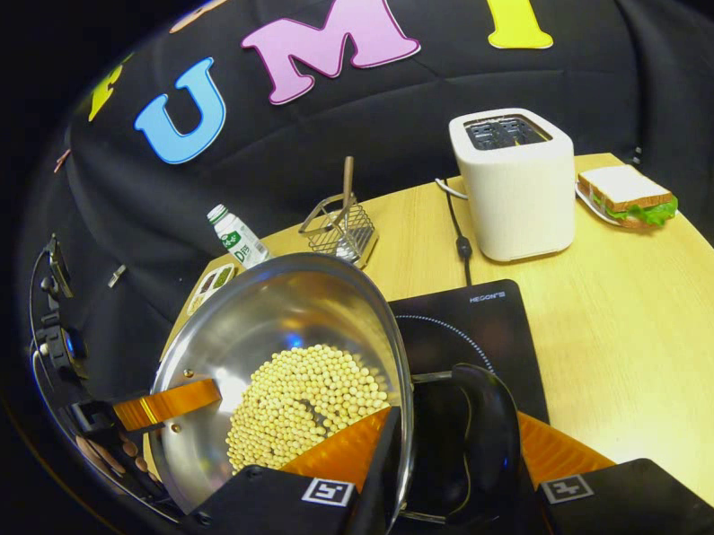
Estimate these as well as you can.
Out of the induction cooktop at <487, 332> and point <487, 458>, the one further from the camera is the induction cooktop at <487, 332>.
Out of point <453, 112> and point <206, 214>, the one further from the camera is point <206, 214>.
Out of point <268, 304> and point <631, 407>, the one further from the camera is point <268, 304>.
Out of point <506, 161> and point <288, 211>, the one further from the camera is point <288, 211>.
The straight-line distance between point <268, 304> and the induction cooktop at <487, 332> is 0.21 meters.
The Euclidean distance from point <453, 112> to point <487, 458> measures 0.75 meters.
